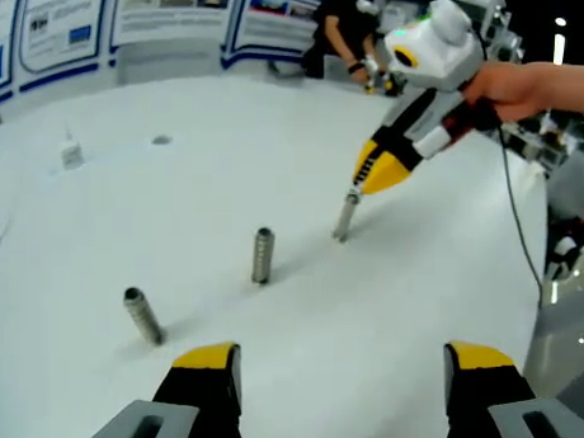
Looking at this photo, would you say the spot at (425, 112) is nearer to the camera than the spot at (461, 361)? True or false? -> False
I'd like the distance from the camera to the spot at (203, 73). I need it in mm. Leave out the unit. -> 935
The spot at (503, 188) is how far from the camera in mm? Leave out the unit. -> 581
Find the distance between the spot at (238, 243) and the camera. I need it in mm. Leave out the unit. -> 274
What distance is the spot at (231, 220) from the camera at in mm? Leave out the unit. -> 301
